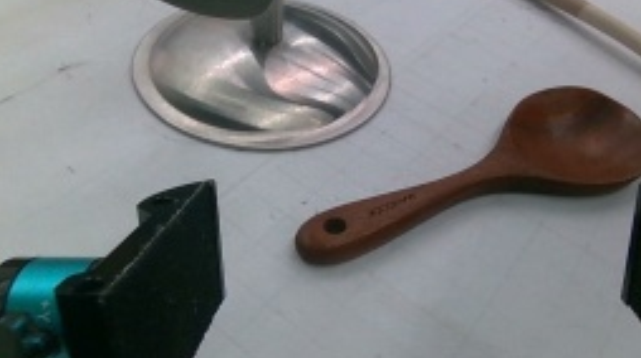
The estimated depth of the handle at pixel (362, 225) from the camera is 236 millimeters.
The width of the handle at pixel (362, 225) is 18 millimeters.
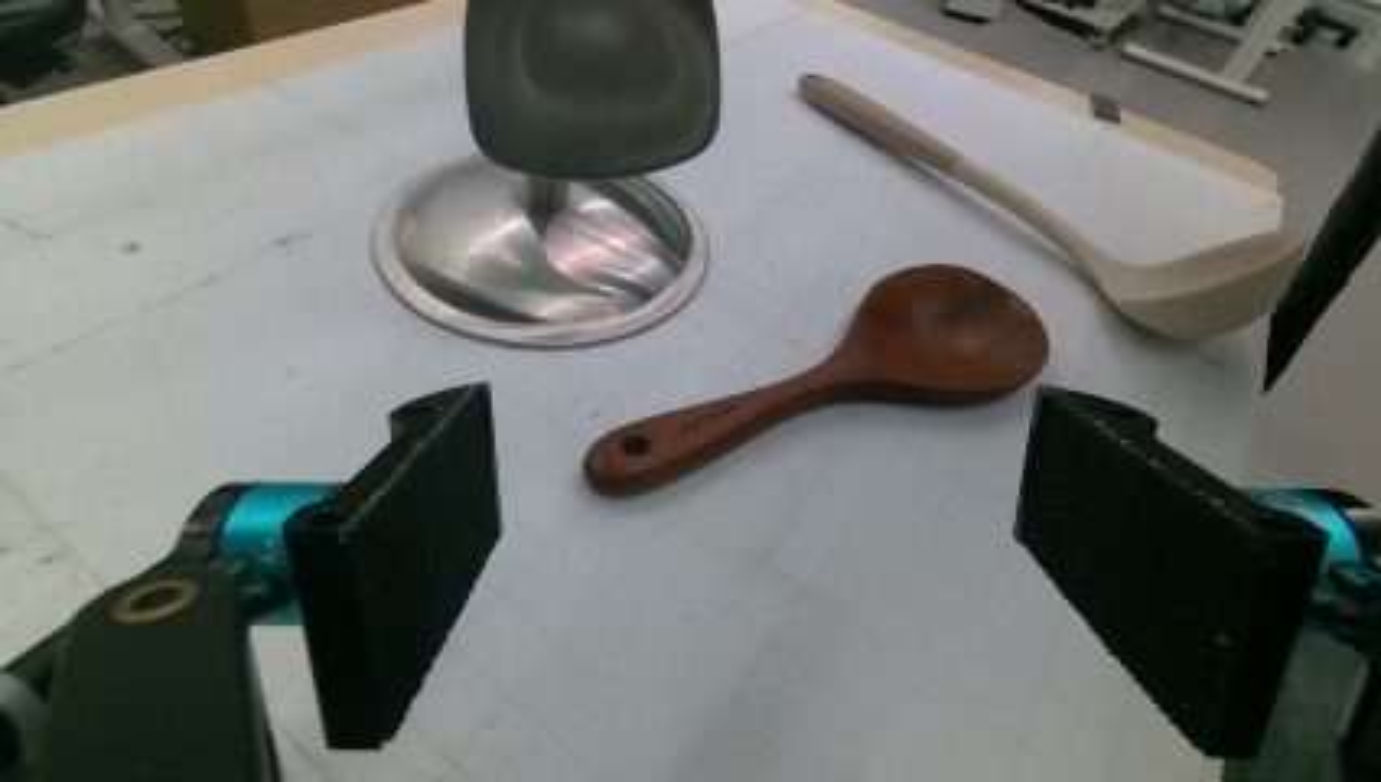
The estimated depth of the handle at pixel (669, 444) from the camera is 236 millimeters.
